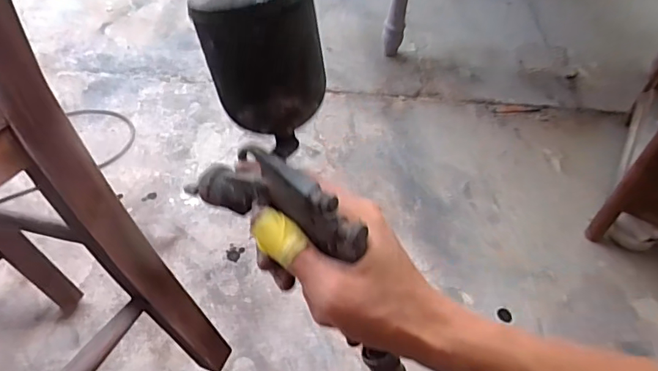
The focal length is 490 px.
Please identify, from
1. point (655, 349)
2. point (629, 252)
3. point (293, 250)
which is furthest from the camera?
point (629, 252)

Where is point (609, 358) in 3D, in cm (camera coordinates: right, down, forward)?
(16.2, 10.0, 30.3)

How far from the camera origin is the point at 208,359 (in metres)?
0.66

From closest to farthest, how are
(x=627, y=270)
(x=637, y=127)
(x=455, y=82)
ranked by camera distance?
(x=627, y=270) < (x=637, y=127) < (x=455, y=82)

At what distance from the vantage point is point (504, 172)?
52.04 inches

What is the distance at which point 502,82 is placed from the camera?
162.2cm

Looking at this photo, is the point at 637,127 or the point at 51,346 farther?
the point at 637,127

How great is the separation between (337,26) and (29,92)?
4.542 ft

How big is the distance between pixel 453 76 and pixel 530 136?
0.31 m

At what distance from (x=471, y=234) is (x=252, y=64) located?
37.64 inches

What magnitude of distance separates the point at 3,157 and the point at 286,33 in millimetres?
313

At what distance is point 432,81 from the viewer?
5.198 feet

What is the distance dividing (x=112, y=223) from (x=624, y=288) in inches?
41.06

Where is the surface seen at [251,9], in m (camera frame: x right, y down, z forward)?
(-0.044, -0.099, 0.269)

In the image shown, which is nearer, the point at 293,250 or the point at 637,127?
the point at 293,250

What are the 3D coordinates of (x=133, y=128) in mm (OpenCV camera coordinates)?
(-531, -154, 1282)

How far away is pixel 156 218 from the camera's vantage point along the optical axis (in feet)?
3.53

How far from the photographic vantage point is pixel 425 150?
52.87 inches

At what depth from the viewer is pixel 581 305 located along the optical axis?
107.6 cm

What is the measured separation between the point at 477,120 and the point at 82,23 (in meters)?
1.32

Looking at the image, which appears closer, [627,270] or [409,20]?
[627,270]

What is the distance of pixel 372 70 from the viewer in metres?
1.57

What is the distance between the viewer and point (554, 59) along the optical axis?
71.57 inches
